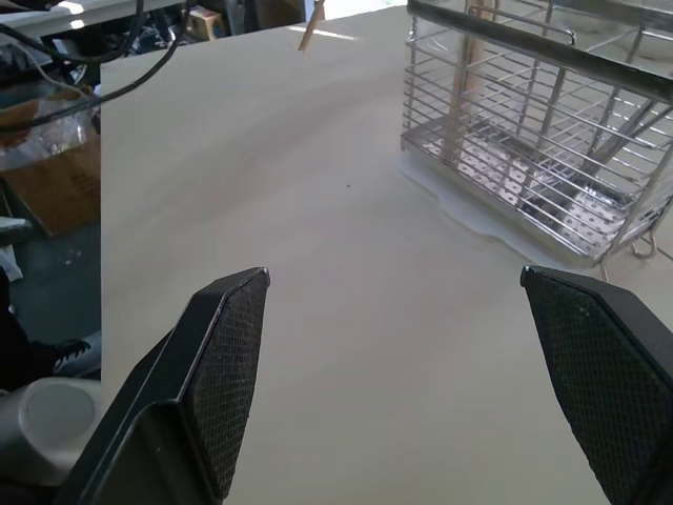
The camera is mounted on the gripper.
From this vantage point, how far off is the spot at pixel column 439, row 168 in meters? Roughly is fine. Approx. 0.36 meters
Estimate the real-world distance between the spot at pixel column 232, row 425 and the spot at pixel column 600, row 436. Report lengths in meters. Roughly is fine. Approx. 0.06 meters
closer to camera: the spot at pixel column 559, row 86 or the spot at pixel column 600, row 436? The spot at pixel column 600, row 436
Estimate depth: the spot at pixel column 142, row 378. Report lengths in meters. Roughly is fine. Approx. 0.06 meters
need distance the spot at pixel column 142, row 378 to the spot at pixel column 439, row 168
Report lengths in meters. Roughly is fine. Approx. 0.33 meters
